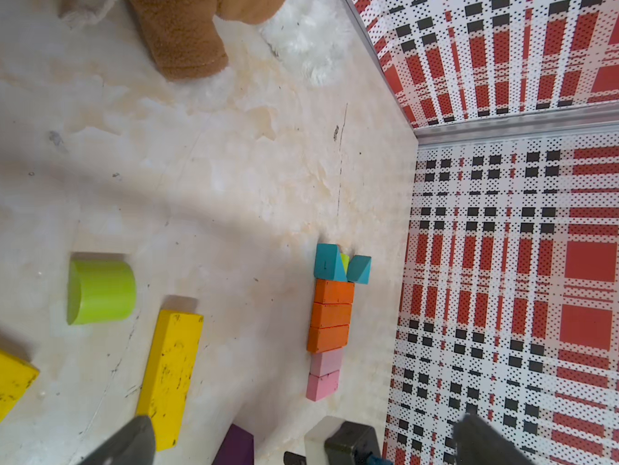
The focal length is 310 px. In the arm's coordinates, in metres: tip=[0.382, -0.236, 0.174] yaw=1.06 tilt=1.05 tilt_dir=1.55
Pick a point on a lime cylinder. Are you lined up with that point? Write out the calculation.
Lime cylinder: at (101, 299)
Spot straight below the gripper: (78, 343)
Offset right in the picture ≈ 0.006 m
Offset up in the picture ≈ 0.025 m
Picture right, in the arm's axes = (cos(yaw), sin(yaw)) = (cos(1.06), sin(1.06)) = (0.489, 0.872)
Picture up, in the arm's axes = (-sin(yaw), cos(yaw)) = (-0.872, 0.489)
Move = offset right × picture right + offset up × picture up = 0.006 × (0.489, 0.872) + 0.025 × (-0.872, 0.489) = (-0.019, 0.017) m
New position = tip + move = (0.382, -0.236) + (-0.019, 0.017) = (0.363, -0.219) m
Length of the move = √((-0.019)² + 0.017²) = 0.025 m
Lined up (within 0.02 m)? 0.025 ≥ 0.02, so no
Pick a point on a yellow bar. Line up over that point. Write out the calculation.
Yellow bar: at (178, 328)
Spot straight below the gripper: (78, 343)
Offset right in the picture ≈ 0.056 m
Offset up in the picture ≈ -0.002 m
Picture right, in the arm's axes = (cos(yaw), sin(yaw)) = (cos(1.06), sin(1.06)) = (0.489, 0.872)
Picture up, in the arm's axes = (-sin(yaw), cos(yaw)) = (-0.872, 0.489)
Move = offset right × picture right + offset up × picture up = 0.056 × (0.489, 0.872) + (-0.002) × (-0.872, 0.489) = (0.029, 0.048) m
New position = tip + move = (0.382, -0.236) + (0.029, 0.048) = (0.411, -0.188) m
Length of the move = √(0.029² + 0.048²) = 0.056 m
Lined up already (within 0.02 m)? 0.056 ≥ 0.02, so no
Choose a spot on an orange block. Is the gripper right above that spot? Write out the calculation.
Orange block: at (331, 291)
Spot straight below the gripper: (78, 343)
Offset right in the picture ≈ 0.277 m
Offset up in the picture ≈ -0.006 m, ignoring height (the point only appears above the landing spot because of the viewpoint)
Picture right, in the arm's axes = (cos(yaw), sin(yaw)) = (cos(1.06), sin(1.06)) = (0.489, 0.872)
Picture up, in the arm's axes = (-sin(yaw), cos(yaw)) = (-0.872, 0.489)
Move = offset right × picture right + offset up × picture up = 0.277 × (0.489, 0.872) + (-0.006) × (-0.872, 0.489) = (0.141, 0.239) m
New position = tip + move = (0.382, -0.236) + (0.141, 0.239) = (0.523, 0.003) m
Length of the move = √(0.141² + 0.239²) = 0.277 m
Lined up (within 0.02 m)? 0.277 ≥ 0.02, so no
